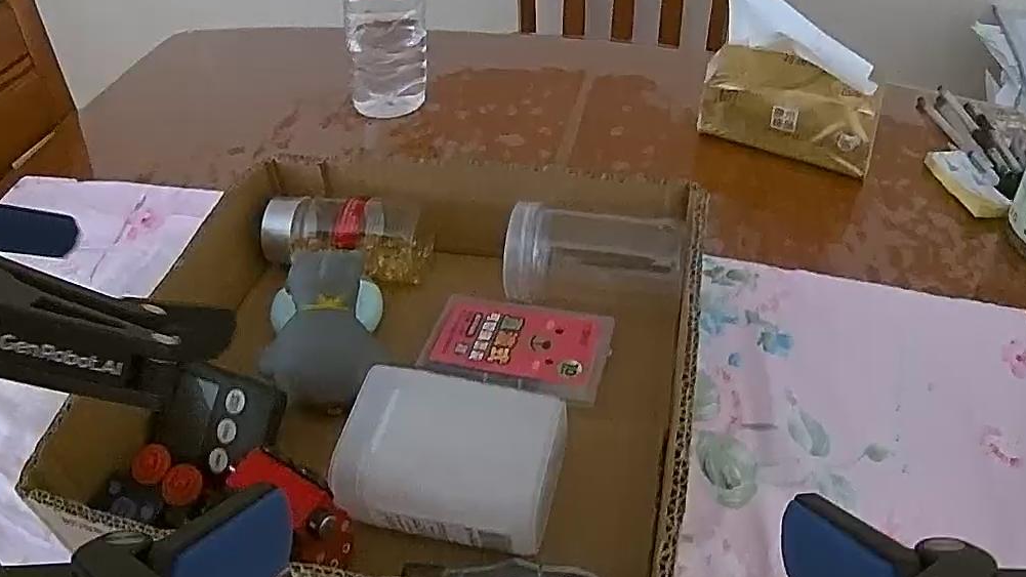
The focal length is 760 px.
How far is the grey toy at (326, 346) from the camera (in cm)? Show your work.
Real size ≈ 7.5 cm
Edges: (305, 406), (360, 252)
Apparent size = √((360 − 305)² + (406 − 252)²) = 164 px
Depth = focal length × real size / apparent size = 760 × 7.5 / 164 = 34.8 cm
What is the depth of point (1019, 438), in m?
0.348
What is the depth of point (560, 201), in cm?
40.1
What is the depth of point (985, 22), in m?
1.131
